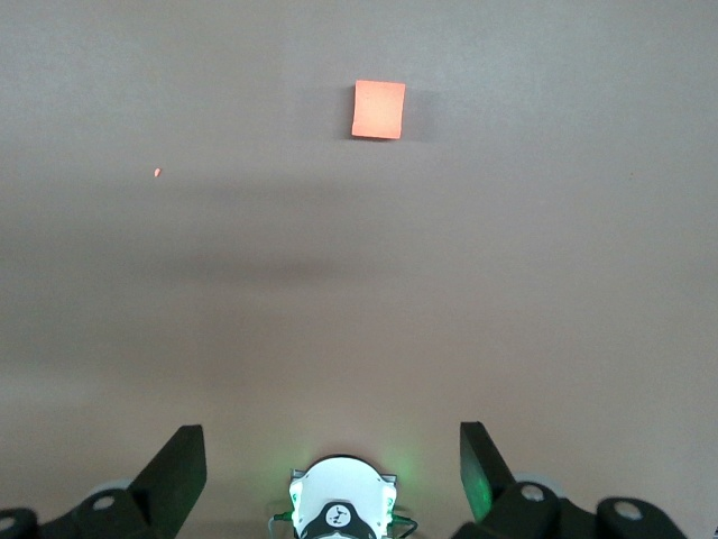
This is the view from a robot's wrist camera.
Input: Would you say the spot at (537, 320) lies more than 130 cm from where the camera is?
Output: Nope.
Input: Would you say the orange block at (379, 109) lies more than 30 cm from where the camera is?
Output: Yep.
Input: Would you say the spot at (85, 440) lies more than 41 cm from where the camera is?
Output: Yep.
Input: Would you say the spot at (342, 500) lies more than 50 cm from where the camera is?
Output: Yep.
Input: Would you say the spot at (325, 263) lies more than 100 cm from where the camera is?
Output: Nope.
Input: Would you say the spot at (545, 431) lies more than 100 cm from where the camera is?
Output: Nope.
